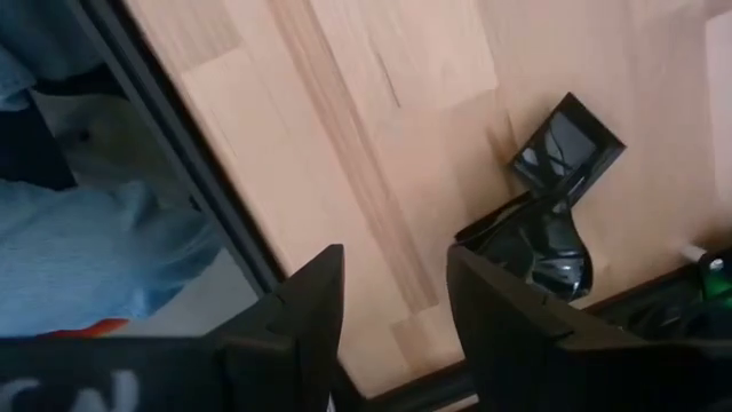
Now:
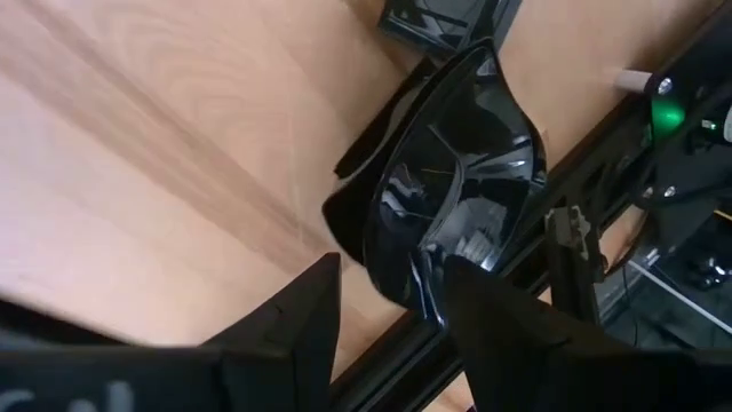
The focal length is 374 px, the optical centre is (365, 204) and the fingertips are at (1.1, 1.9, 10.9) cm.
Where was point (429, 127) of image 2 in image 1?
[519, 228]
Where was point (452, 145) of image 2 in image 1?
[531, 244]
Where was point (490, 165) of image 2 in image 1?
[546, 263]
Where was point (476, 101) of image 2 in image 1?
[549, 224]
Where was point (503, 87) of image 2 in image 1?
[569, 223]
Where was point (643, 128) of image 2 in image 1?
[694, 291]
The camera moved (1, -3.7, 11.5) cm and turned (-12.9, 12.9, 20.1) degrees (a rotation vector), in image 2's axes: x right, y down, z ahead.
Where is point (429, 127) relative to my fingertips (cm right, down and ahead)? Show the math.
Same point in image 1: (519, 228)
Lens distortion: small, but there's too little parallax to triangulate reliably
Estimated depth ~ 13.1 cm
Right of the camera = (x - centre x) * depth / focal length = (429 - 365) * 13.1 / 374 = 2.2 cm
Down from the camera = (y - centre y) * depth / focal length = (127 - 204) * 13.1 / 374 = -2.7 cm
Offset = (right, down, depth) - fingertips = (2.2, -2.7, 13.1) - (1.1, 1.9, 10.9) = (1.1, -4.6, 2.2) cm
Would closing now pinch that exact spot? no
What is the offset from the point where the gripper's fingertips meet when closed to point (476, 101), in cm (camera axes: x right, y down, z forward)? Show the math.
Same point in image 1: (549, 224)
Lens distortion: small
Corrected for the turn = (549, 224) rotated by (12.9, -12.9, -20.1) degrees = (440, 95)
Parallax in x = 440 - 476 = -36 px
Pixels from centre = 440 - 365 = 75 px
Depth = (focal length * move right - pixels from centre * move ahead) / parallax = (374 * 1 - 75 * 11.5) / (-36) = (374 - 862.5) / (-36) = -488.5 / (-36) = 13.6 cm
Right of the camera = (x - centre x) * depth / focal length = (476 - 365) * 13.6 / 374 = 4.0 cm
Down from the camera = (y - centre y) * depth / focal length = (101 - 204) * 13.6 / 374 = -3.7 cm
Offset = (right, down, depth) - fingertips = (4.0, -3.7, 13.6) - (1.1, 1.9, 10.9) = (2.9, -5.6, 2.7) cm
Would closing now pinch that exact spot? no
